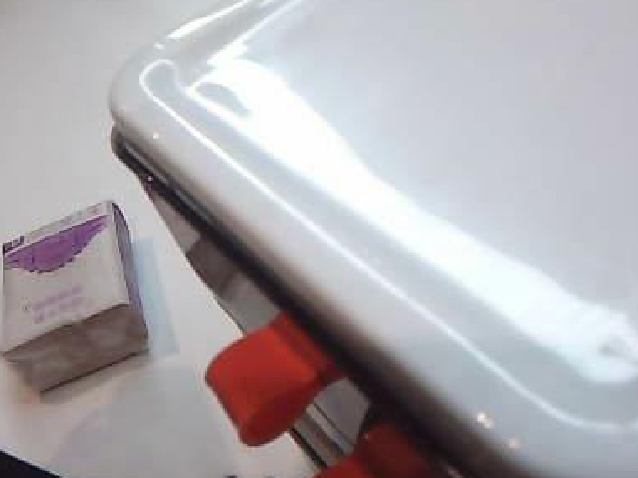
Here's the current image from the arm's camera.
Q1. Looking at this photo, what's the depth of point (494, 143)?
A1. 108 mm

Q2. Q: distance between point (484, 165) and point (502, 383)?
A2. 34 mm

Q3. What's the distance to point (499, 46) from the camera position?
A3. 129 mm

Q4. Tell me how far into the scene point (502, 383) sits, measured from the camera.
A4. 84 mm

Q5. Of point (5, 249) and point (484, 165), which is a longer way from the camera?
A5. Point (5, 249)

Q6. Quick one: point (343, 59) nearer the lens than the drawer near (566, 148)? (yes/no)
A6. No

